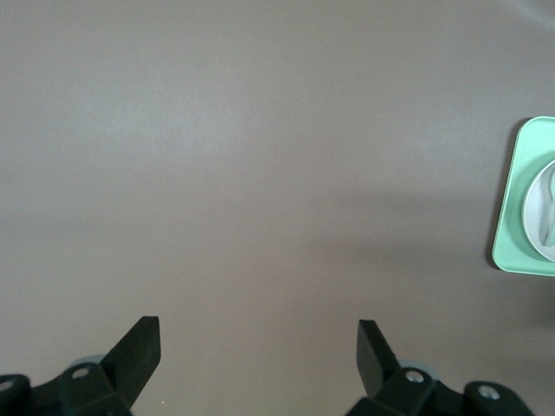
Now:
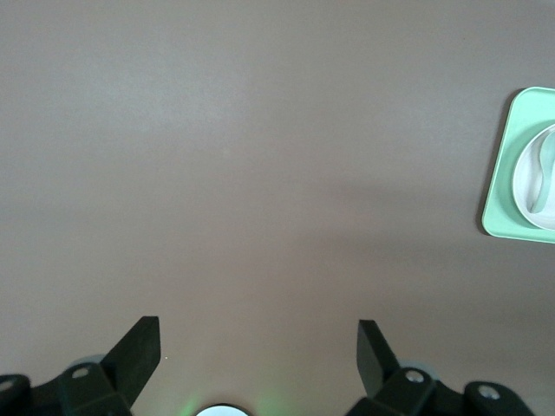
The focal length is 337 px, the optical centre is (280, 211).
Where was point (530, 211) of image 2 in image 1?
[543, 243]
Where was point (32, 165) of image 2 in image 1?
[25, 202]
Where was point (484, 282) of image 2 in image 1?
[496, 318]
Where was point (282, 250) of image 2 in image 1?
[281, 287]
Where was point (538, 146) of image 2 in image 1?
[549, 176]
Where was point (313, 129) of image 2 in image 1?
[312, 162]
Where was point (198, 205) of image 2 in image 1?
[193, 241]
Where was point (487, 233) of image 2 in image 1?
[498, 268]
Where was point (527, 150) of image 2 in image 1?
[537, 181]
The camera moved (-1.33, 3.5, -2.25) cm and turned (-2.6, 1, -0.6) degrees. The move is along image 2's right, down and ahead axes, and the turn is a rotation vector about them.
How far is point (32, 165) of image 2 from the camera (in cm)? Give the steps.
Same point in image 1: (25, 202)
Lens distortion: small
Corrected for the turn = (25, 202) rotated by (2.6, -1, 0.6) degrees = (15, 184)
Parallax in y = 184 - 165 = 19 px
Pixels from centre = 184 - 211 = -27 px
Depth = (focal length · move down - pixels from centre · move ahead) / parallax = (337 · 3.5 - (-27) · (-2.25)) / 19 = (1179.5 - 60.75) / 19 = 1118.75 / 19 = 58.9 cm
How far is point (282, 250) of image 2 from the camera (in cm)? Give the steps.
Same point in image 1: (281, 287)
Lens distortion: small
Corrected for the turn = (281, 287) rotated by (2.6, -1, 0.6) degrees = (274, 271)
Parallax in y = 271 - 250 = 21 px
Pixels from centre = 271 - 211 = 60 px
Depth = (focal length · move down - pixels from centre · move ahead) / parallax = (337 · 3.5 - 60 · (-2.25)) / 21 = (1179.5 - (-135)) / 21 = 1314.5 / 21 = 62.6 cm
